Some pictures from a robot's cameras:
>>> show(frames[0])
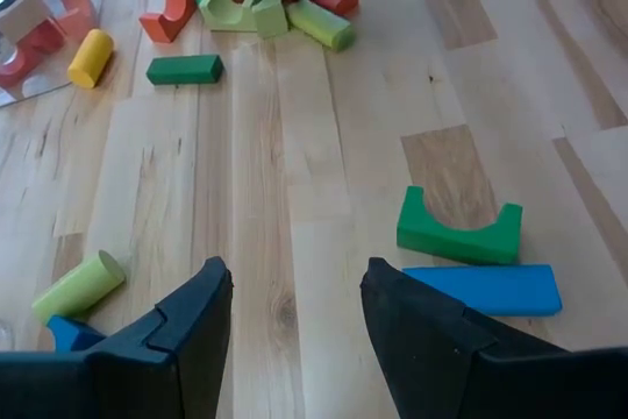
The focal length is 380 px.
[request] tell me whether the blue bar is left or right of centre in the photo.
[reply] right
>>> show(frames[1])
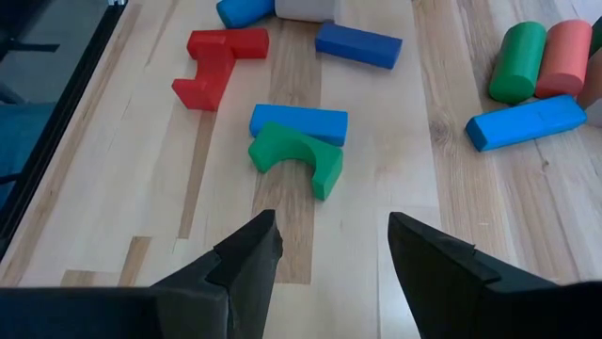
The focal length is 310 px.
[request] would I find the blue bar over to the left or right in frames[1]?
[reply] right
